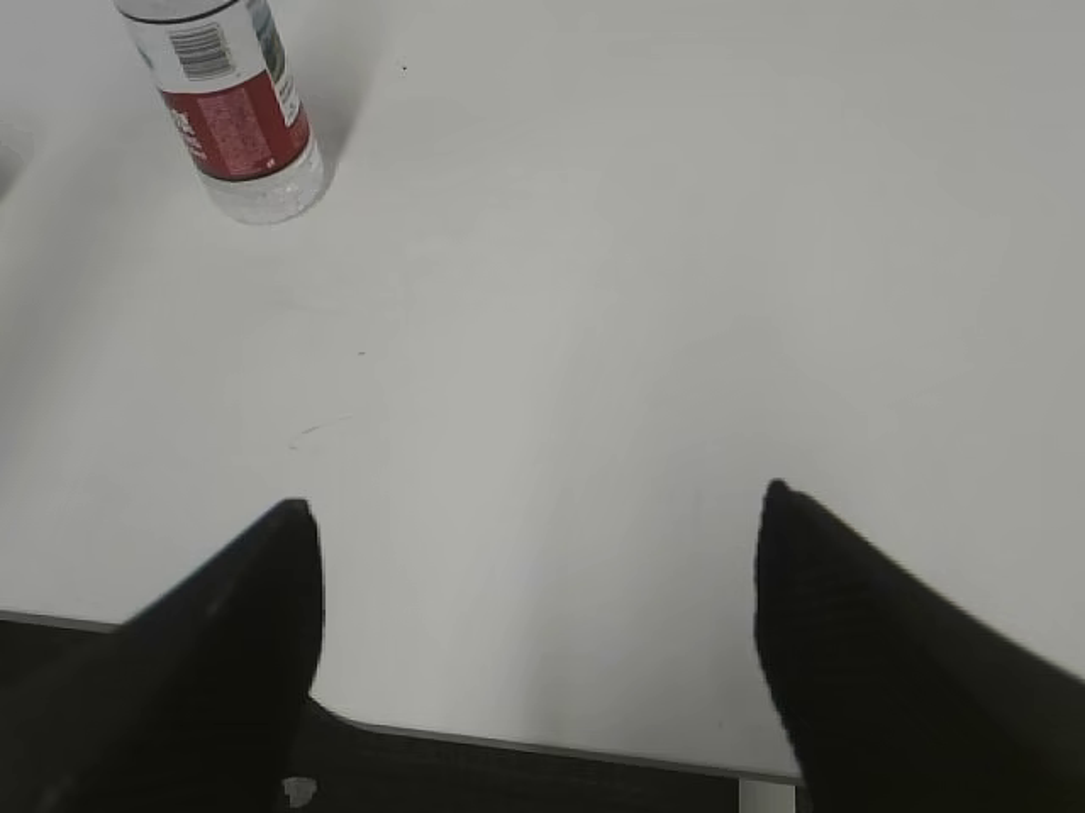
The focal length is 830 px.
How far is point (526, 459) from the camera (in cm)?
36.8
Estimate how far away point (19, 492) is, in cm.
36.5
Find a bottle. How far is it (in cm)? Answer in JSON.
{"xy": [231, 107], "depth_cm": 38.7}
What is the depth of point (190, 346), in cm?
40.8
